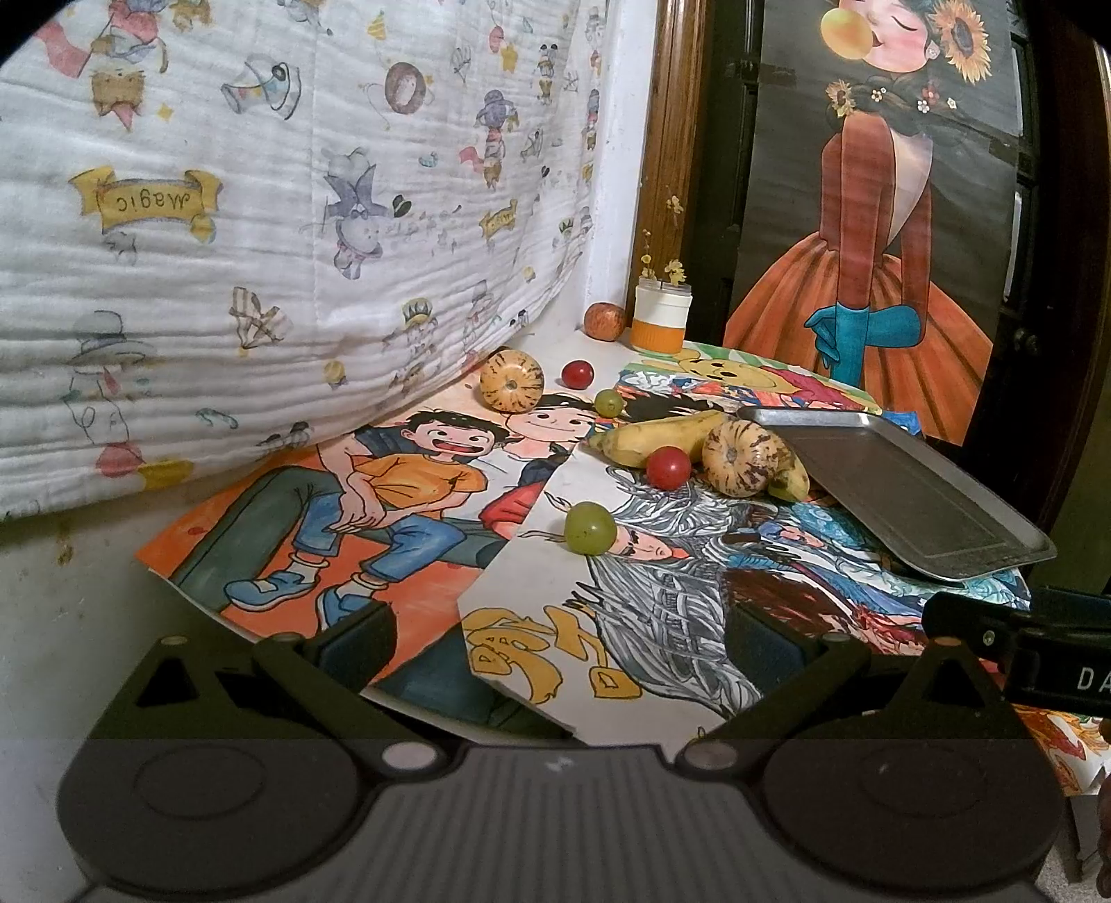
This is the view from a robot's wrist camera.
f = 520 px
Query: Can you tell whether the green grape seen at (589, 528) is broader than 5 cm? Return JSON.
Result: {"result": false}
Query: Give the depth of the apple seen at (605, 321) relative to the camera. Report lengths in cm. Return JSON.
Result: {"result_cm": 73.9}
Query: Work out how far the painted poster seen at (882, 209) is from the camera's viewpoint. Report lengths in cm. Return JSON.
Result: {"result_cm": 75.3}
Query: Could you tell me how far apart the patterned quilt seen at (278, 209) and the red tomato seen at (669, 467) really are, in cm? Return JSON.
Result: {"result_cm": 26.4}
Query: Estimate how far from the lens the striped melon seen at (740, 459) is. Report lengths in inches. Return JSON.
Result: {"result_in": 12.2}
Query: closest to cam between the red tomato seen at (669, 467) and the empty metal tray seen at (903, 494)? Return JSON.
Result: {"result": "red tomato"}
